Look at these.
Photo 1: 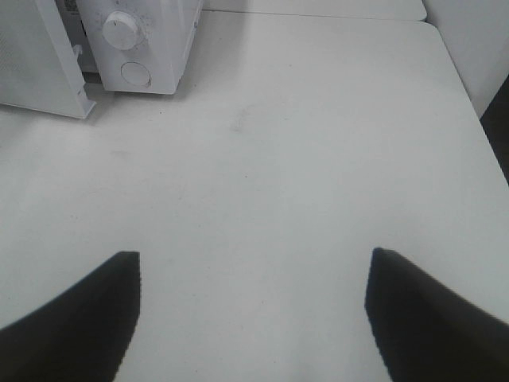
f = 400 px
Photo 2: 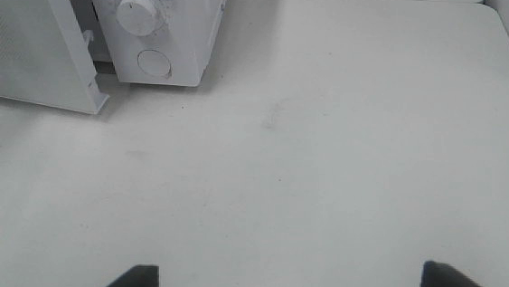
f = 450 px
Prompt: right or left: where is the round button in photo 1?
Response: left

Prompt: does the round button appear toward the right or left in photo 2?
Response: left

